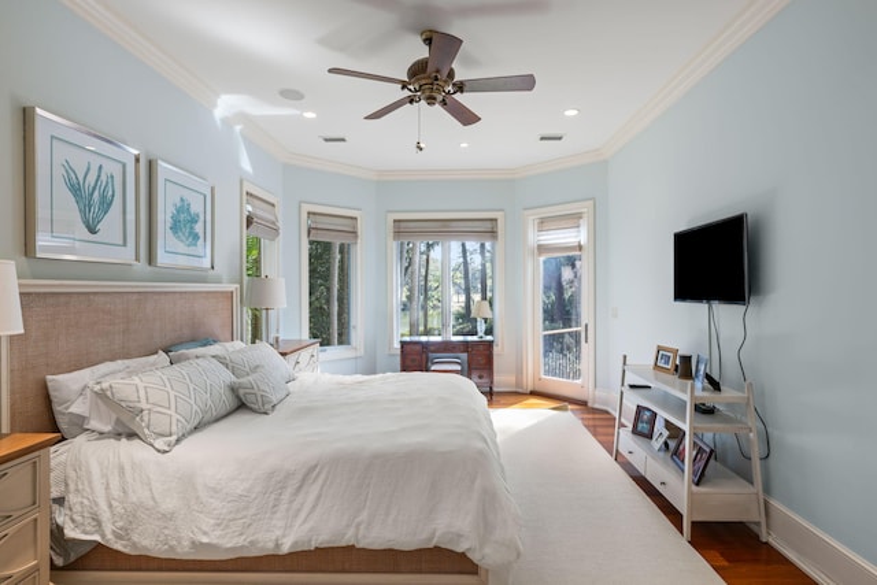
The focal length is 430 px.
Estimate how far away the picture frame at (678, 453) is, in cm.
266.8
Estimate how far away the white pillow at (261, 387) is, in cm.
236.3
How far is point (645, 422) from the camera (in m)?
3.174
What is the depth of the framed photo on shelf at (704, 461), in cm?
235.9
